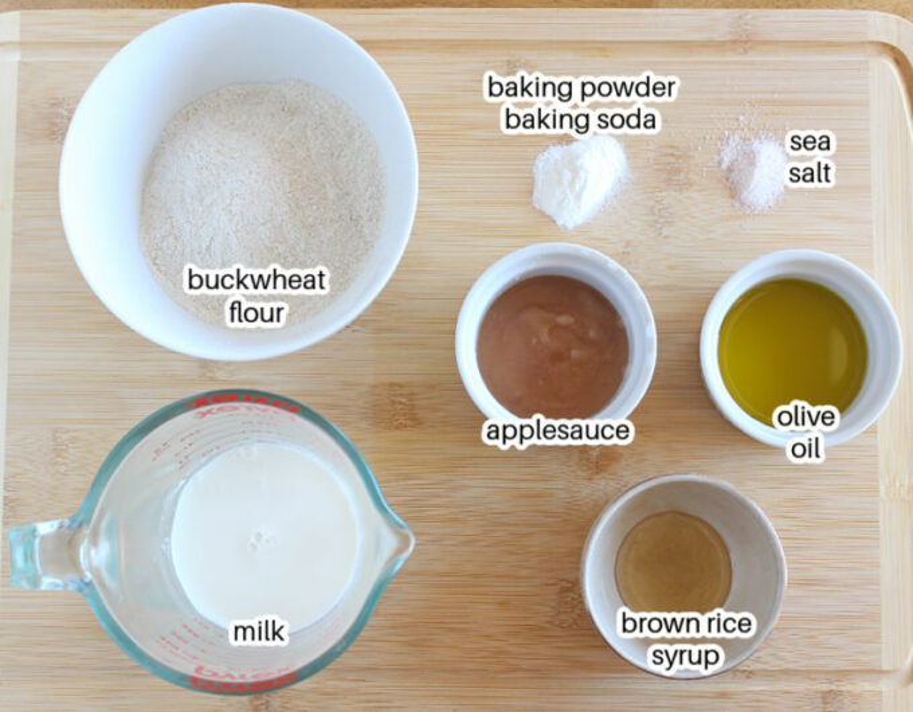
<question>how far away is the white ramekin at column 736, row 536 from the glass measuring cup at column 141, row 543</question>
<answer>About 268 mm, straight-line.</answer>
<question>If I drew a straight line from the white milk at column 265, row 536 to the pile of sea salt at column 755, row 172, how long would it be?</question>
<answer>Best guess: 282 mm.</answer>
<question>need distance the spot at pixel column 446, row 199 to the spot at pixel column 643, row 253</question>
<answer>Approximately 96 mm.</answer>
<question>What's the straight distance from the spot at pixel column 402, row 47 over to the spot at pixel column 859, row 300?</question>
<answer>I'd say 244 mm.</answer>
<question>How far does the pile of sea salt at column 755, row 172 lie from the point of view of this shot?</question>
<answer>That's 666 mm.</answer>
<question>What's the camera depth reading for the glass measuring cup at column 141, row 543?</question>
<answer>630 mm, roughly.</answer>
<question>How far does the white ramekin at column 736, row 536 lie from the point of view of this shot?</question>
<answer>Around 646 mm.</answer>
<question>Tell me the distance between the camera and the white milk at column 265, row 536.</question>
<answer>626 mm, roughly.</answer>
